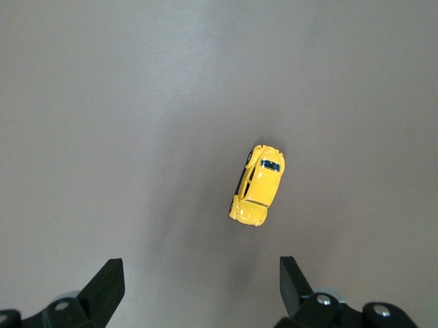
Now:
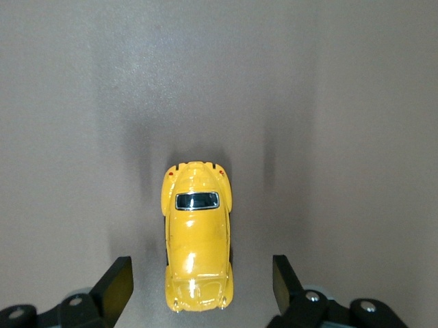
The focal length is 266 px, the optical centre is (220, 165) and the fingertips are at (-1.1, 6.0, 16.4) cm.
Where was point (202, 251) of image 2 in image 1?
[263, 190]
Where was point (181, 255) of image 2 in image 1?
[253, 188]
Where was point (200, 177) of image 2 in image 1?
[273, 155]
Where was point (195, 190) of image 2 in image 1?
[271, 160]
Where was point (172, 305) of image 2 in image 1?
[232, 214]
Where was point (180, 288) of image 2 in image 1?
[243, 206]
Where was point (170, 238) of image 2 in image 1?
[251, 178]
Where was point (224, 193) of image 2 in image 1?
[282, 166]
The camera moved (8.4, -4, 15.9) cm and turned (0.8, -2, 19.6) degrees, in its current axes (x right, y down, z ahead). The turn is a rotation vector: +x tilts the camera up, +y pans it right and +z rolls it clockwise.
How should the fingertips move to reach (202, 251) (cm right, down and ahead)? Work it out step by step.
In image 1: (263, 190)
Lens distortion: small
Without the rotation = (263, 190) rotated by (-0.8, 2, -19.6) degrees = (279, 176)
Disparity in x = 279 - 202 = 77 px
Pixels from centre = 279 - 220 = 59 px
Depth = (focal length × move right - pixels from centre × move ahead) / disparity = (266 × 8.4 - 59 × 15.9) / 77 = (2234.4 - 938.1) / 77 = 1296.3 / 77 = 16.8 cm
Right of the camera = (x - centre x) × depth / focal length = (202 - 220) × 16.8 / 266 = -1.1 cm
Down from the camera = (y - centre y) × depth / focal length = (251 - 165) × 16.8 / 266 = 5.4 cm
From the fingertips = (right, down, depth) - fingertips = (-1.1, 5.4, 16.8) - (-1.1, 6.0, 16.4) = (0.0, -0.6, 0.4) cm
If I closed now, would that point be between the fingertips? yes
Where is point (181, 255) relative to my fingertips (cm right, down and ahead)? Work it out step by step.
In image 1: (253, 188)
Lens distortion: small
Without the rotation = (253, 188) rotated by (-0.8, 2, -19.6) degrees = (269, 178)
Disparity in x = 269 - 181 = 88 px
Pixels from centre = 269 - 220 = 49 px
Depth = (focal length × move right - pixels from centre × move ahead) / disparity = (266 × 8.4 - 49 × 15.9) / 88 = (2234.4 - 779.1) / 88 = 1455.3 / 88 = 16.5 cm
Right of the camera = (x - centre x) × depth / focal length = (181 - 220) × 16.5 / 266 = -2.4 cm
Down from the camera = (y - centre y) × depth / focal length = (255 - 165) × 16.5 / 266 = 5.6 cm
From the fingertips = (right, down, depth) - fingertips = (-2.4, 5.6, 16.5) - (-1.1, 6.0, 16.4) = (-1.3, -0.4, 0.1) cm
If I closed now, would that point be between the fingertips? yes
